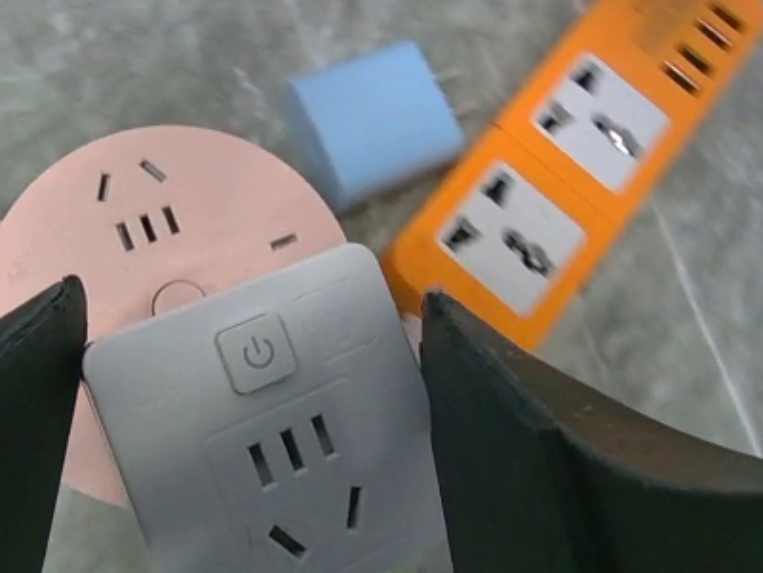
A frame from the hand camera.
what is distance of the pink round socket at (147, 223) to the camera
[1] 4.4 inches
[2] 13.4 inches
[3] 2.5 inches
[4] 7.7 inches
[4] 7.7 inches
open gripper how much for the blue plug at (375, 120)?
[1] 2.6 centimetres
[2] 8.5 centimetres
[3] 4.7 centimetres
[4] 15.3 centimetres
[3] 4.7 centimetres
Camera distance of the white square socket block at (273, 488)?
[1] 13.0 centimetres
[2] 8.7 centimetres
[1] 13.0 centimetres
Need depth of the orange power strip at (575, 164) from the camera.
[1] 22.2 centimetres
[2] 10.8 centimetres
[1] 22.2 centimetres
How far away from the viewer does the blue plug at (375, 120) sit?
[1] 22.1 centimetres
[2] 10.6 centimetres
[1] 22.1 centimetres
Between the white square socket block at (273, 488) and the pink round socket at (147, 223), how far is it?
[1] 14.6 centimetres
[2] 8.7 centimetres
[2] 8.7 centimetres
